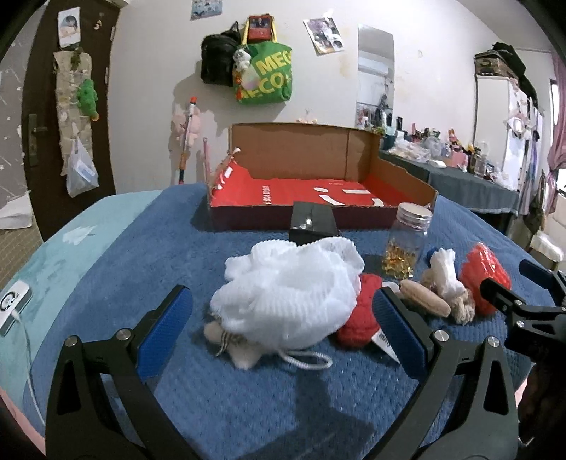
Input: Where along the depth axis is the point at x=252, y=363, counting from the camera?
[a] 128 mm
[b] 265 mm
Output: [a]
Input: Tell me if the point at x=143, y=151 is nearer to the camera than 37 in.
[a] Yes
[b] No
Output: [b]
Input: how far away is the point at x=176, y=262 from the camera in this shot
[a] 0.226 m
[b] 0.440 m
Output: [a]
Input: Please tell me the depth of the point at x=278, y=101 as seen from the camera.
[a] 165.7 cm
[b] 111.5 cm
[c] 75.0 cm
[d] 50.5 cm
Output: [b]
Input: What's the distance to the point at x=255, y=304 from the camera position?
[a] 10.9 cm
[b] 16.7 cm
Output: [a]
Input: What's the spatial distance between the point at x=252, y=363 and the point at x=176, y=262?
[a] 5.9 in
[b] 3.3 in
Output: [a]
